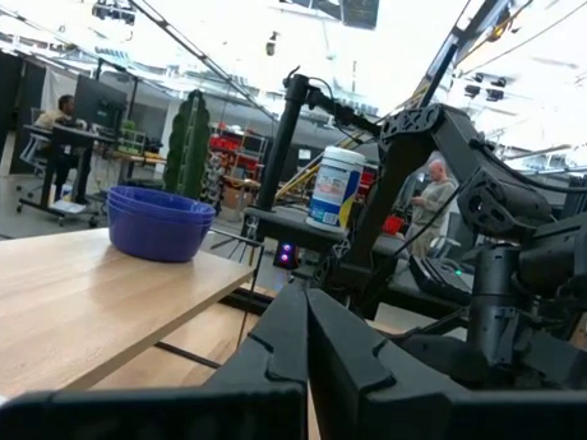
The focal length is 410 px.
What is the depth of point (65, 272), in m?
0.35
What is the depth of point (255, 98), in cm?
401.6
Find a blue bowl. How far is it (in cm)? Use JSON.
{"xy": [156, 240], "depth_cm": 43.4}
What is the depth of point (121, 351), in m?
0.26
